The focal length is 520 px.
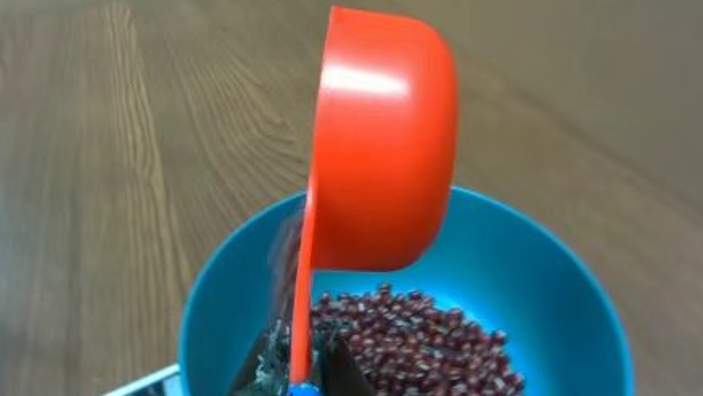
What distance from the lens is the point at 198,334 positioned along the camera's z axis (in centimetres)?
21.1

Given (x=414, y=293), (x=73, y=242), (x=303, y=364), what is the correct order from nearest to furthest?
1. (x=303, y=364)
2. (x=414, y=293)
3. (x=73, y=242)

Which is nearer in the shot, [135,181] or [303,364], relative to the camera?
[303,364]

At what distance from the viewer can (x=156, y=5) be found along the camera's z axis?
2.576 feet

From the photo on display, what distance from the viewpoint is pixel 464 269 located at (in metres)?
0.278

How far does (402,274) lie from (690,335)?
0.591ft

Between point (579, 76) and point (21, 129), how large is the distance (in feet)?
1.786

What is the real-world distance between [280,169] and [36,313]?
0.700 feet

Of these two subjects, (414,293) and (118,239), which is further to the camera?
(118,239)

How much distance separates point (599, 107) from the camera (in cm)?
47.3

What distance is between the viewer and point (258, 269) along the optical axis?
0.254 meters

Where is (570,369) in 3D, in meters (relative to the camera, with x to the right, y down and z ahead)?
(0.090, 0.070, 0.227)

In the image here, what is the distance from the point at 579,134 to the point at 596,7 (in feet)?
0.373

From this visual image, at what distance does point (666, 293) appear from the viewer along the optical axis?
352mm

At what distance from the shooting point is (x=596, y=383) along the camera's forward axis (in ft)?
0.674

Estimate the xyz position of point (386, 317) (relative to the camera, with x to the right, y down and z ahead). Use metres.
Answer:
(0.018, 0.062, 0.278)

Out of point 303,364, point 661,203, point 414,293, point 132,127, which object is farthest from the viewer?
point 132,127

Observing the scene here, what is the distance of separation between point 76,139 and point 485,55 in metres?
0.451

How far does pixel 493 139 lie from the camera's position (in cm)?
48.9

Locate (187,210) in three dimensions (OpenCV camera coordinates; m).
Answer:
(-0.131, 0.009, 0.410)

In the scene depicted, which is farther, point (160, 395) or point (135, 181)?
point (135, 181)

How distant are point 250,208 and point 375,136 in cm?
32.5

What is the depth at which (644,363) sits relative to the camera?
12.34 inches
